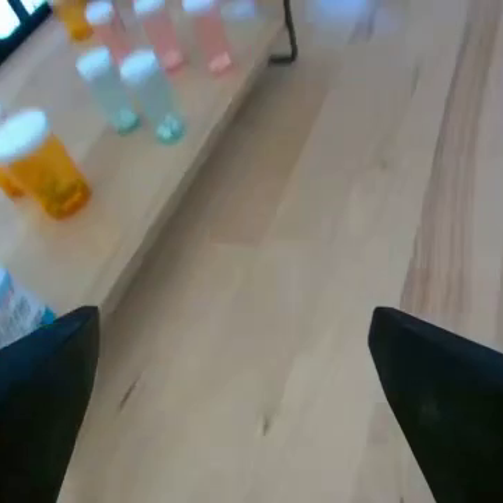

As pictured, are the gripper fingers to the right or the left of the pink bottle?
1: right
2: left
1

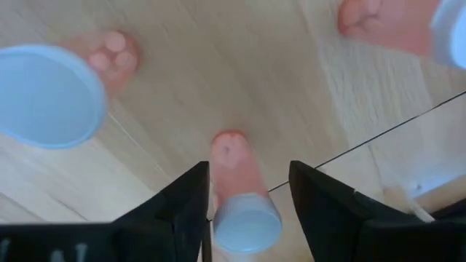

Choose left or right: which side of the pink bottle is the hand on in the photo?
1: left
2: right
1

